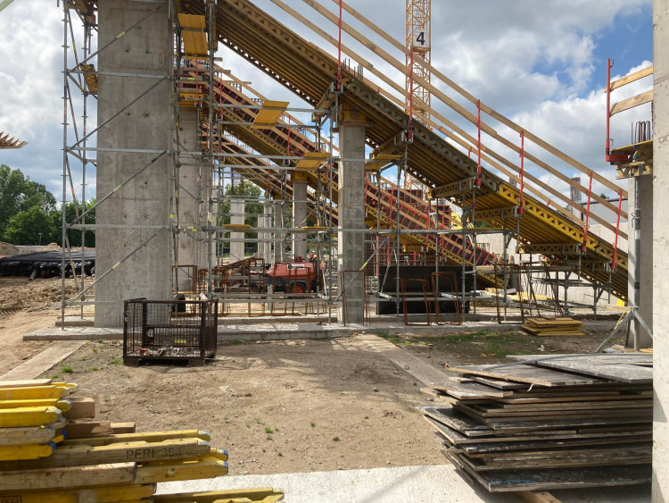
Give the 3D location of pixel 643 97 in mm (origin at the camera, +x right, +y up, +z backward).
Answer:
(6680, 3316, -10805)

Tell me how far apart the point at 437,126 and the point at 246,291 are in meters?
10.5

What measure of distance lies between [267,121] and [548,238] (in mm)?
10255

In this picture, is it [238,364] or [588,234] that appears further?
[588,234]

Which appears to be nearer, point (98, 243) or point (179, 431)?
point (179, 431)

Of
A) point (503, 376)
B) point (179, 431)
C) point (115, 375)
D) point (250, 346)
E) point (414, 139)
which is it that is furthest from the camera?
point (414, 139)

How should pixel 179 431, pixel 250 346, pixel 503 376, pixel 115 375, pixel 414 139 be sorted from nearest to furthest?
pixel 179 431, pixel 503 376, pixel 115 375, pixel 250 346, pixel 414 139

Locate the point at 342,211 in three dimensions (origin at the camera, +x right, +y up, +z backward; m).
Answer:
(0.23, 1.21, -15.05)

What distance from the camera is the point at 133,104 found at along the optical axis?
13.7m

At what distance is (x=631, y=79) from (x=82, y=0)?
1427cm

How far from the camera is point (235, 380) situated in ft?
28.9

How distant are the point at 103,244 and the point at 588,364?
1227 centimetres

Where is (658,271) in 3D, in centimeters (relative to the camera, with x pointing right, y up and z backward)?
(254, -15, -392)

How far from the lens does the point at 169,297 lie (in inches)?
547

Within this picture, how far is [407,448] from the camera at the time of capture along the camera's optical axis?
19.2 ft

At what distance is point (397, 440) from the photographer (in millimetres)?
6098

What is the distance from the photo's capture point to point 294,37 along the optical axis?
13.9 m

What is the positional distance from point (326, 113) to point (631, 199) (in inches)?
344

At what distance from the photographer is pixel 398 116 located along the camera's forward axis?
1502cm

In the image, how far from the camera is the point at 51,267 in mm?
29172

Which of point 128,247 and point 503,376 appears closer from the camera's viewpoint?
point 503,376

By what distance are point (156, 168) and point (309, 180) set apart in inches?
615

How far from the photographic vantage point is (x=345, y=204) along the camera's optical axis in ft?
49.6
